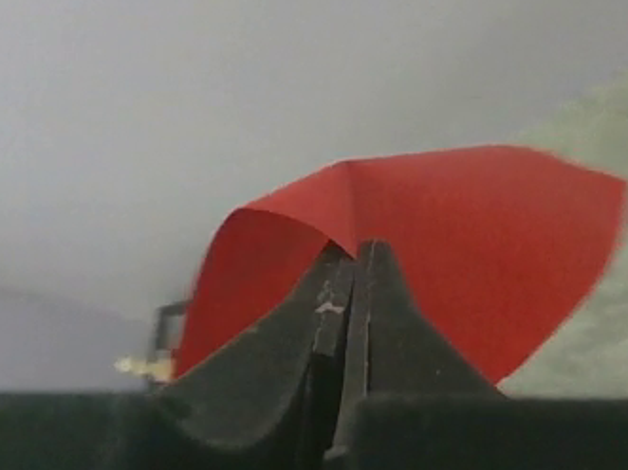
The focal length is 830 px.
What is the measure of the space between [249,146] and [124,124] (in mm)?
92

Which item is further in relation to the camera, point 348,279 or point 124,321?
point 124,321

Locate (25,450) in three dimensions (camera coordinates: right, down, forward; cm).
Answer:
(-1.1, 0.8, 3.4)

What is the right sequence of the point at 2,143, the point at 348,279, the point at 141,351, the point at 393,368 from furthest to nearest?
1. the point at 141,351
2. the point at 2,143
3. the point at 348,279
4. the point at 393,368

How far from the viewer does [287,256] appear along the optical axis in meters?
0.17

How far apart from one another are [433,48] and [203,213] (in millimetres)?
346

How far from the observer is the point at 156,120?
0.59 m

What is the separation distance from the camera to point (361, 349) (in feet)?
0.30

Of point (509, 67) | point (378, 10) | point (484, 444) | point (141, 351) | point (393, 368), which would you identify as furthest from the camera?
point (141, 351)

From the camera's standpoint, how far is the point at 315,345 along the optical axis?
0.303ft

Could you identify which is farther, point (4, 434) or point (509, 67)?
point (509, 67)

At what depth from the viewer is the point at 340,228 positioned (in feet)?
0.49

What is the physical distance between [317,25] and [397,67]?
0.211 ft

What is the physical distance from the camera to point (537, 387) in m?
0.50

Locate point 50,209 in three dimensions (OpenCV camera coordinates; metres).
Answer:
(-0.238, -0.025, 0.776)

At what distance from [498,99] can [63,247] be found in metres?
0.52

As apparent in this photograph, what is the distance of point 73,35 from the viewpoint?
19.44 inches

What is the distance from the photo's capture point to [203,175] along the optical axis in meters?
0.69

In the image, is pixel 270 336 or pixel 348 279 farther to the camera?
pixel 348 279

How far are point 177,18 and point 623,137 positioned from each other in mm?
270

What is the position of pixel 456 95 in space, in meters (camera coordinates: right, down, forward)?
(0.094, -0.092, 0.532)

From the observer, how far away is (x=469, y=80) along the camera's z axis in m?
0.51

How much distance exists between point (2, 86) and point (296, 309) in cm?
51.0
